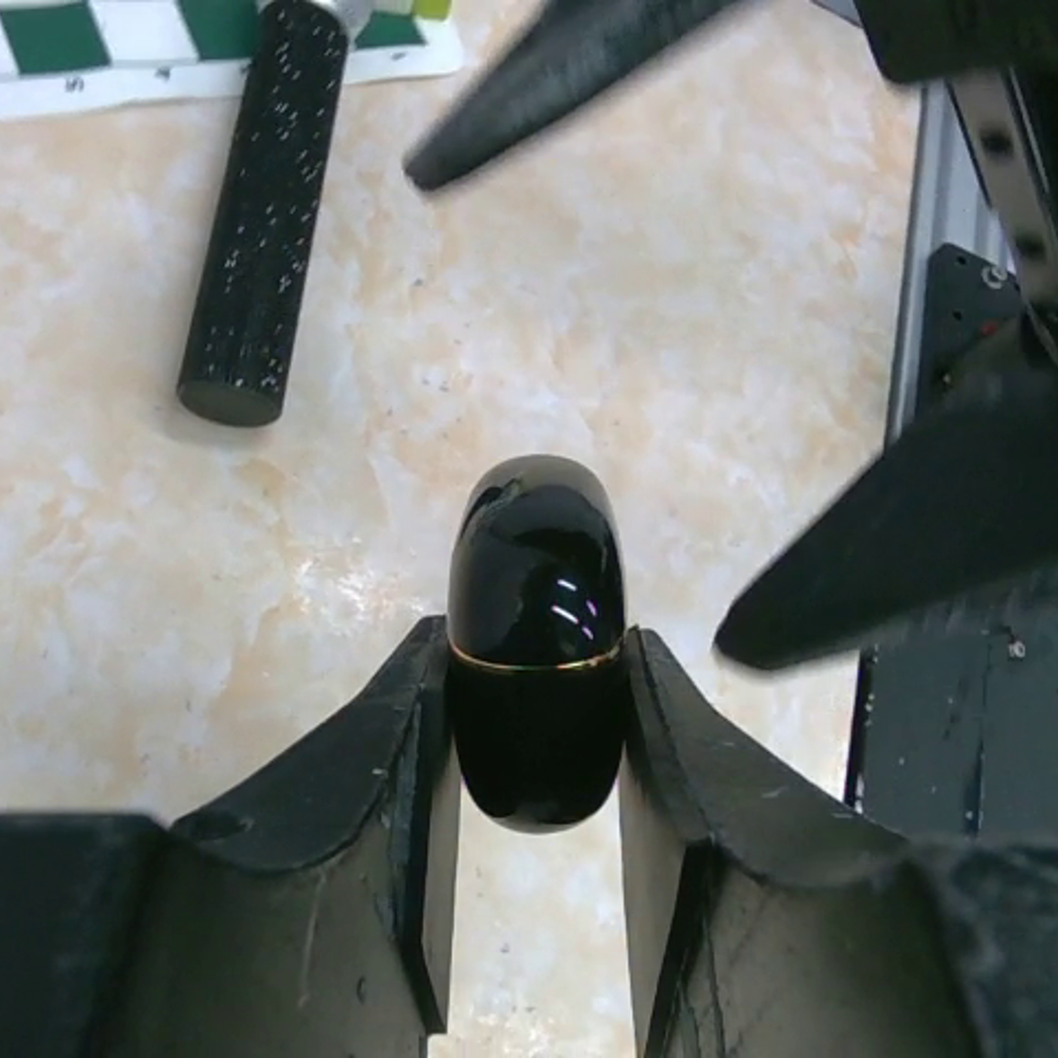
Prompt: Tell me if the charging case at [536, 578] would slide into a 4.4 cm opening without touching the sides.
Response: Yes

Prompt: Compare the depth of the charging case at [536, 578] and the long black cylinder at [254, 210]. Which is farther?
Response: The long black cylinder

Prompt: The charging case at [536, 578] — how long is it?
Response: About 2.0 in

